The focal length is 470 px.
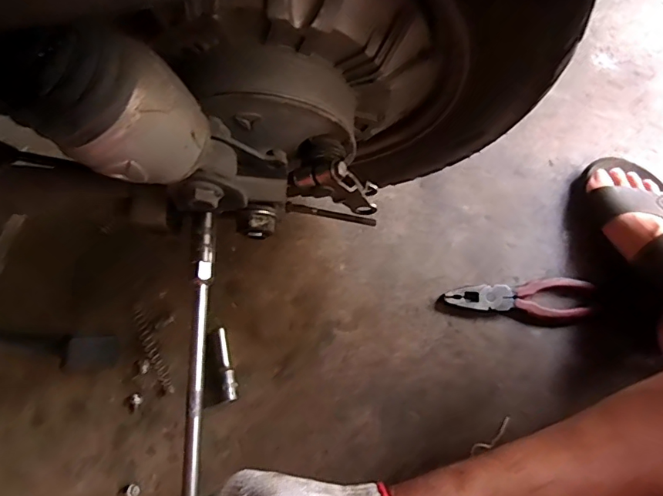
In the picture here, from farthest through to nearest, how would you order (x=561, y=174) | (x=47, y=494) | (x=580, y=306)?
(x=561, y=174)
(x=580, y=306)
(x=47, y=494)

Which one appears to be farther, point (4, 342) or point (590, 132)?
point (590, 132)

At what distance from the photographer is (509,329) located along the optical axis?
528 millimetres

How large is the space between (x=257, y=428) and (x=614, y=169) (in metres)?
0.512

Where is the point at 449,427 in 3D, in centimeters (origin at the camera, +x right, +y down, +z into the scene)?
(12.7, 19.3, 50.0)

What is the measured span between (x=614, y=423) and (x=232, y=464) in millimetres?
383

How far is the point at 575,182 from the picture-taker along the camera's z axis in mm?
572

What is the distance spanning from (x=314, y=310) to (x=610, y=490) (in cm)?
35.3

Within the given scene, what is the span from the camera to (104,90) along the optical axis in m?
0.164

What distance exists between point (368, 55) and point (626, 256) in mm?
416

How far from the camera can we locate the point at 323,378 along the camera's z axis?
0.508 m

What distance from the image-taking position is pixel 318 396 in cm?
50.4

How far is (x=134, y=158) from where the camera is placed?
0.183m

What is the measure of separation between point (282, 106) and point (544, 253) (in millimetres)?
417

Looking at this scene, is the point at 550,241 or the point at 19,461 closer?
the point at 19,461

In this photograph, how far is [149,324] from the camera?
508mm

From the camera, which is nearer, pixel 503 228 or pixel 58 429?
pixel 58 429

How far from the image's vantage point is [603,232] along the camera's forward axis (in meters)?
0.535

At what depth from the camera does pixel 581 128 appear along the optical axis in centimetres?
60.7

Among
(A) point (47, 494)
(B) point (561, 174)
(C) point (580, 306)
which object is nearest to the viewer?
(A) point (47, 494)

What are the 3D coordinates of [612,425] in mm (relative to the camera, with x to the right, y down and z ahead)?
(132, 83, 218)

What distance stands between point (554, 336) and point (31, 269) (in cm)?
59.3

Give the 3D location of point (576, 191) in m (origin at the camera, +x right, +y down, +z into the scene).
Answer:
(0.298, -0.069, 0.566)
